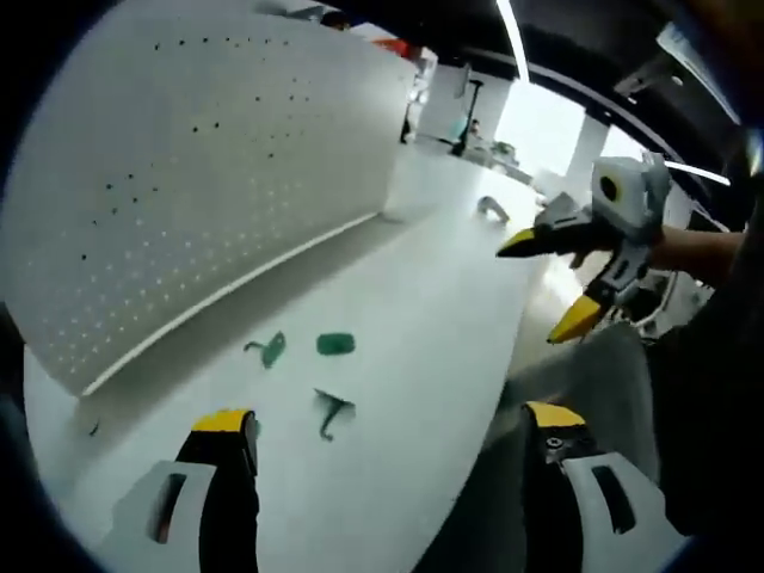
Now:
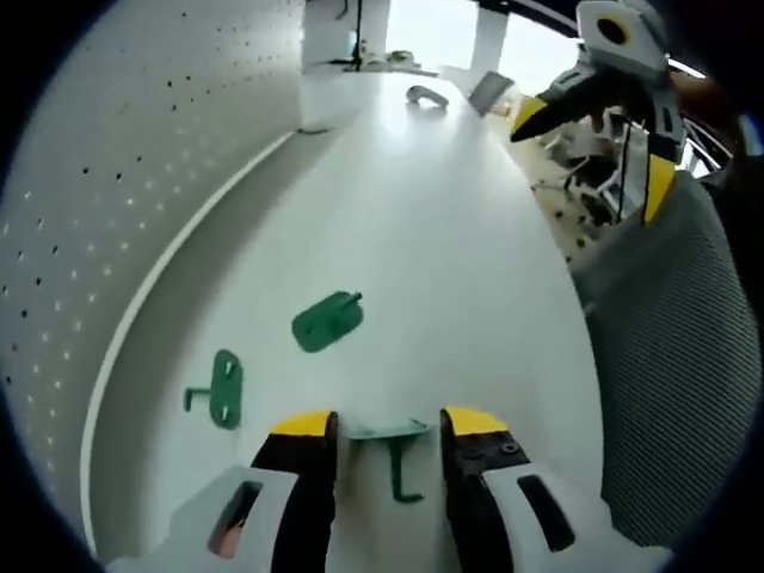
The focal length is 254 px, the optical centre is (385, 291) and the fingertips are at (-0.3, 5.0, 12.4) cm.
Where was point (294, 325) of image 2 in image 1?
[318, 338]
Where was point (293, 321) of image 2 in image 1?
[318, 336]
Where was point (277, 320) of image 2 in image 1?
[312, 331]
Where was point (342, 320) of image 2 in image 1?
[342, 346]
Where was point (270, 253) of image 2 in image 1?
[323, 298]
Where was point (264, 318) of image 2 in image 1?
[306, 327]
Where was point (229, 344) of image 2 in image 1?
[284, 331]
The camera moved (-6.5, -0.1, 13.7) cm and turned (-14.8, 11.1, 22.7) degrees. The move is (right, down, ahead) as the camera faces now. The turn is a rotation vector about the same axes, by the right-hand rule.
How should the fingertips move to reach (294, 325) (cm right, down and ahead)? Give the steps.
In image 1: (318, 338)
Lens distortion: small
Without the rotation = (318, 338) rotated by (14.8, -11.1, -22.7) degrees = (278, 307)
Disparity in y = 307 - 325 = -18 px
Pixels from centre = 307 - 291 = 16 px
Depth = (focal length * move down - pixels from centre * move ahead) / disparity = (254 * (-0.1) - 16 * 13.7) / (-18) = (-25.4 - 219.2) / (-18) = -244.6 / (-18) = 13.6 cm
Right of the camera: about -5.1 cm
Down from the camera: about 1.9 cm
Offset = (right, down, depth) - fingertips = (-5.1, 1.9, 13.6) - (-0.3, 5.0, 12.4) = (-4.8, -3.1, 1.2) cm
Between the fingers? no
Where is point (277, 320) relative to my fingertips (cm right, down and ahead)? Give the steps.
In image 1: (312, 331)
Lens distortion: too large to triangulate
Depth: about 15.3 cm
Right of the camera: about -6.9 cm
Down from the camera: about 1.8 cm
Offset = (right, down, depth) - fingertips = (-6.9, 1.8, 15.3) - (-0.3, 5.0, 12.4) = (-6.6, -3.2, 2.9) cm
Between the fingers? no
